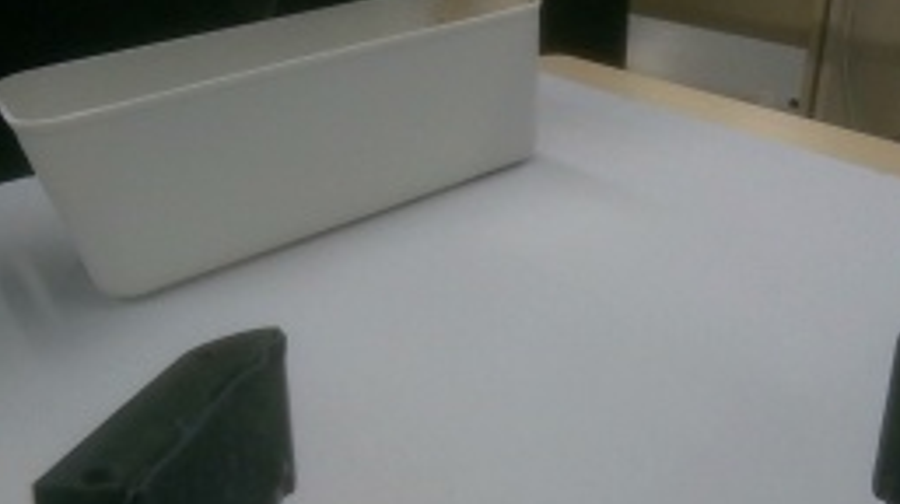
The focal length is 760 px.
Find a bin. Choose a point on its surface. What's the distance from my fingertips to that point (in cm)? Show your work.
Where the fingertips would meet: pixel (573, 363), depth ≈ 11.2 cm
Bin: pixel (278, 138), depth ≈ 37.1 cm
Forward = object depth - fingertip depth = 37.1 - 11.2 = 25.9 cm
Right of the fingertips ≈ -12.4 cm
Down from the fingertips ≈ -9.5 cm
Total distance = √(forward² + right² + down²) = √(25.9² + (-12.4)² + (-9.5)²) = 30.2 cm
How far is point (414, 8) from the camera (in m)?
0.491
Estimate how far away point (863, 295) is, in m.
0.361
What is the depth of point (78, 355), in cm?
34.4
